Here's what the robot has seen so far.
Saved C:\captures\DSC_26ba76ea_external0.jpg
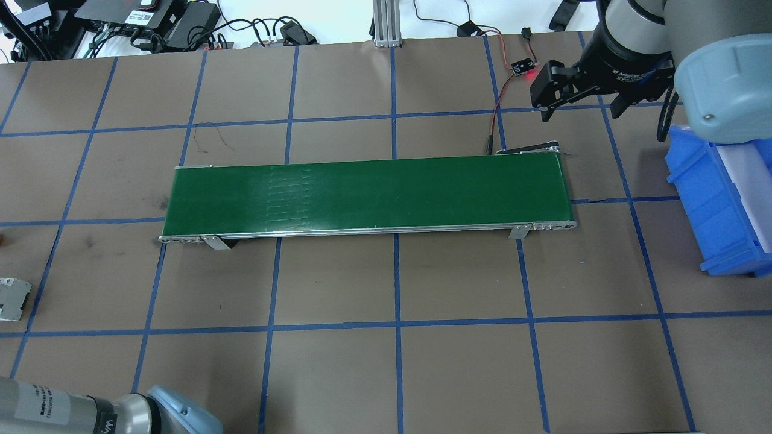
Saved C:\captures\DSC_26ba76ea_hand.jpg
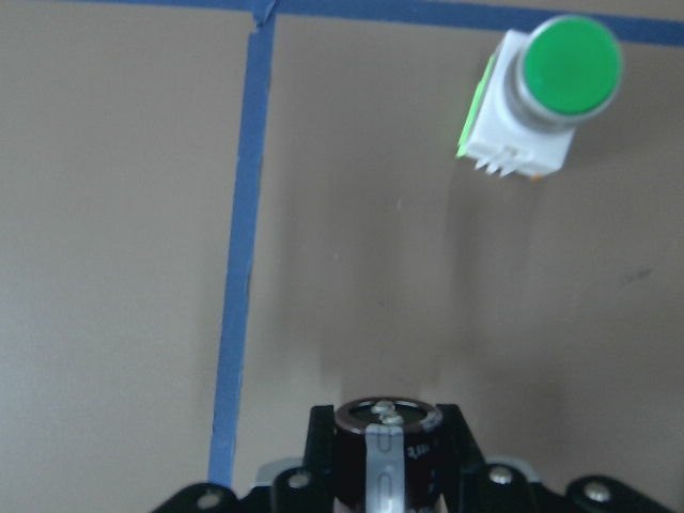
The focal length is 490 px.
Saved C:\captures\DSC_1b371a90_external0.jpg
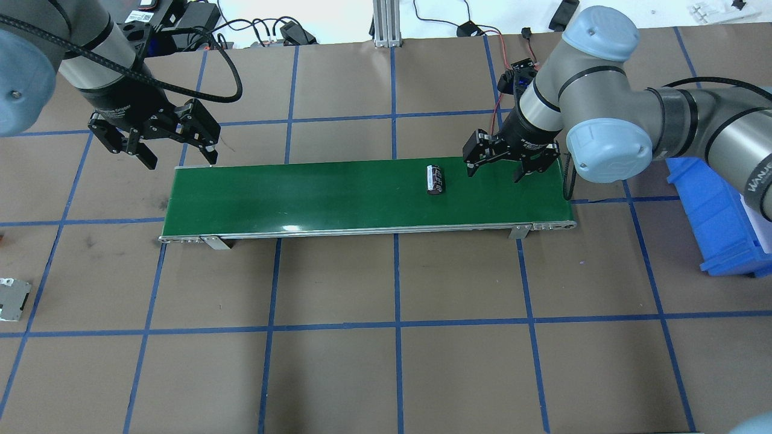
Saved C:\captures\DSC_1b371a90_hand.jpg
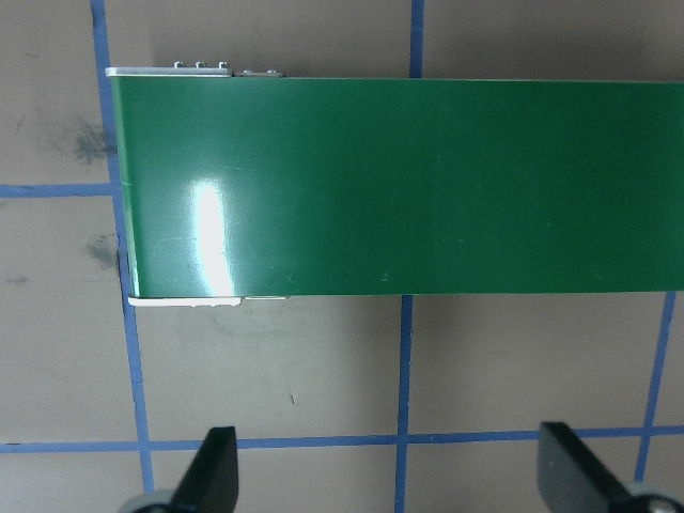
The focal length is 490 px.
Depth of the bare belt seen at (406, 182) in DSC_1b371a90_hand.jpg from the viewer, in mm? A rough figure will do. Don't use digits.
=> three hundred forty-four millimetres
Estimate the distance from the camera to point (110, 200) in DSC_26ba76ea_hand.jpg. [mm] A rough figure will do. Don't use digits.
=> one hundred ninety-six millimetres
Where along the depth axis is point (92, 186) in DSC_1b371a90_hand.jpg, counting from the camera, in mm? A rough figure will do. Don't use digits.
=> four hundred millimetres
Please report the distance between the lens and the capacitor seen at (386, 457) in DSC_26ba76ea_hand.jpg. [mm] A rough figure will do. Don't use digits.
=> one hundred twenty-seven millimetres
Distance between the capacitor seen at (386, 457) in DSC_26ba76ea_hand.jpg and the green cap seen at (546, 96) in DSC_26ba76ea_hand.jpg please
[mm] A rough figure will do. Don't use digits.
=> one hundred two millimetres
